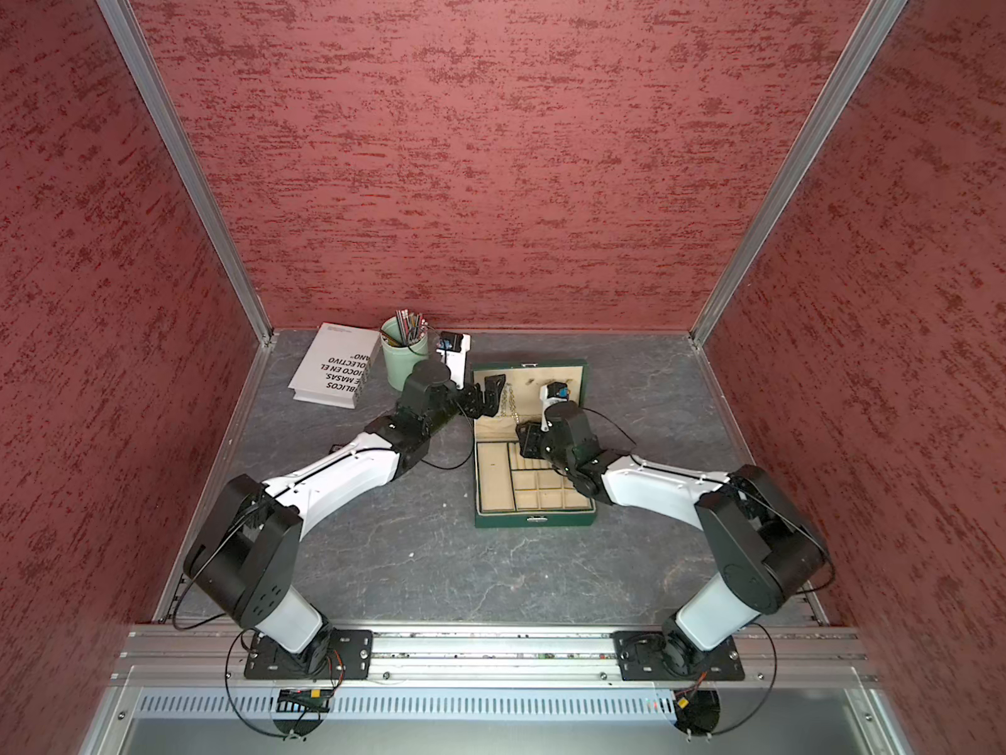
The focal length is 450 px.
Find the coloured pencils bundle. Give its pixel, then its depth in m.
(411, 327), 1.043 m
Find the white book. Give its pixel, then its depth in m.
(334, 369), 1.093 m
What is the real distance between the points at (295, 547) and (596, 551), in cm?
61.2
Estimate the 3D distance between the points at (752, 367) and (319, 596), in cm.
105.2
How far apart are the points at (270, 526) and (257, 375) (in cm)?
81.9
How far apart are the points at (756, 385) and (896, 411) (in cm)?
33.4
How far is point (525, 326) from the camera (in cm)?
126.4
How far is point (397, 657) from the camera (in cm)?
76.5
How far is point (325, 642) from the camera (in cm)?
66.8
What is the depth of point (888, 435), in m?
0.720
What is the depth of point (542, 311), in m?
1.217
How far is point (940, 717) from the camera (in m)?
0.640
